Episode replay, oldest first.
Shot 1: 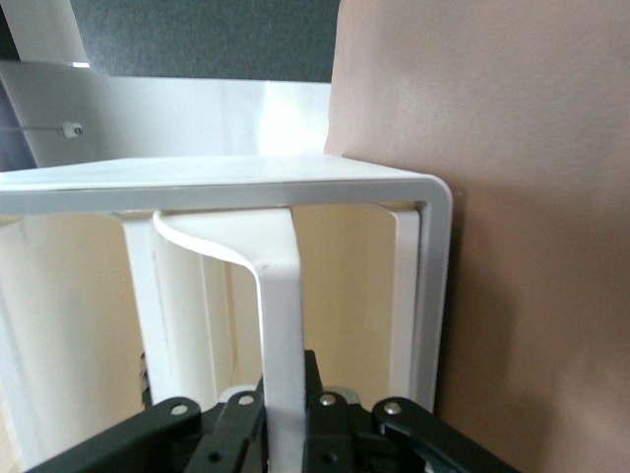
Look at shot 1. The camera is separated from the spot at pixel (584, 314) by 12.0 cm.
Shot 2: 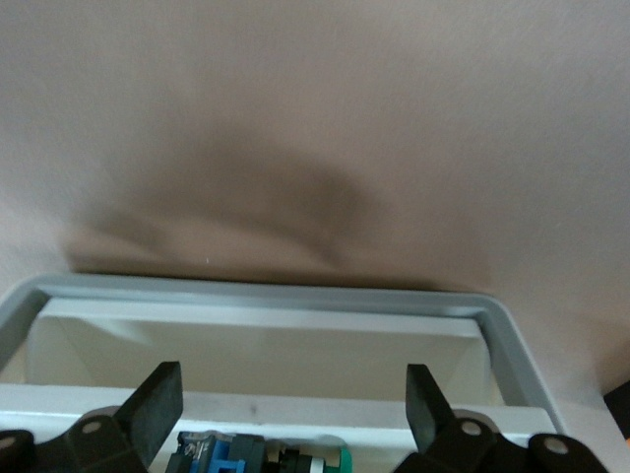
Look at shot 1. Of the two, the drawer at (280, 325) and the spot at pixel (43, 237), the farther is the spot at pixel (43, 237).
